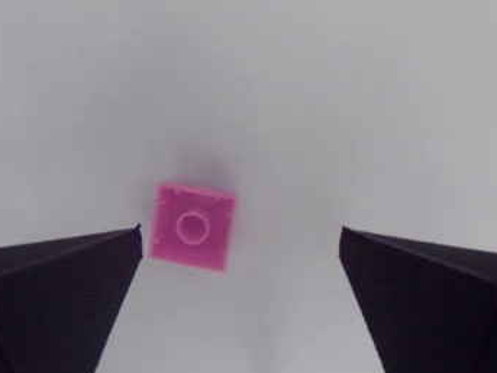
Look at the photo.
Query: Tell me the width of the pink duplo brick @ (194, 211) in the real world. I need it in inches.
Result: 1.2 in
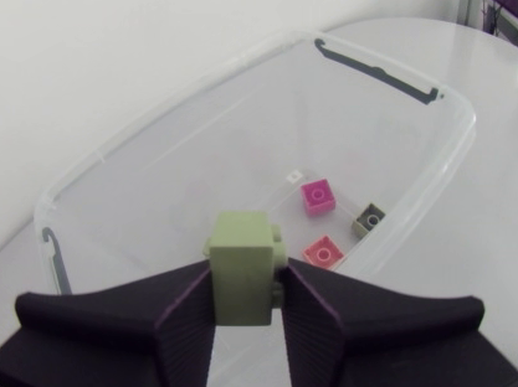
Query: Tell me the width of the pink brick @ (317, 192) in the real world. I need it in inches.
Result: 1.3 in
